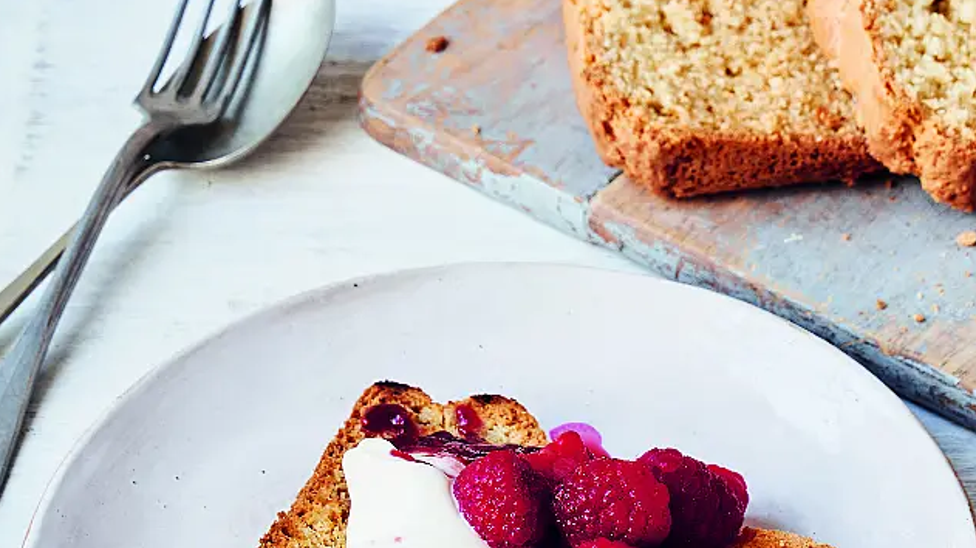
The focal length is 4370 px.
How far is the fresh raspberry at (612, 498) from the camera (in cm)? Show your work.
Endpoints: (552, 505), (670, 505)
Physical span ≈ 2.6 cm
Span in pixels = 670 − 552 = 118 px
Distance = focal length × physical span ÷ span in pixels = 4370 × 2.6 ÷ 118 = 96.3 cm
